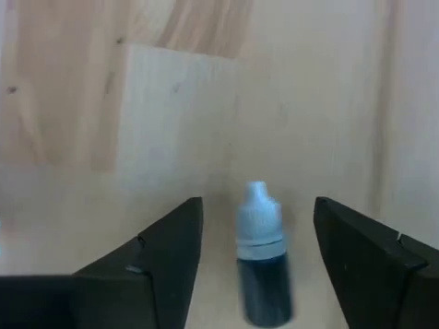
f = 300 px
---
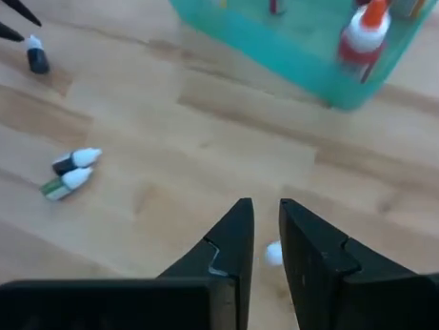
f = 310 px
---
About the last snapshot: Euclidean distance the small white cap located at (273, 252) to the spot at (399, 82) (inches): 8.4
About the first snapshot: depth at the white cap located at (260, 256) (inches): 3.9
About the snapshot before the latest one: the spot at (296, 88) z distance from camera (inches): 4.5
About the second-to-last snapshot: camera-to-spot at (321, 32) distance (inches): 4.5
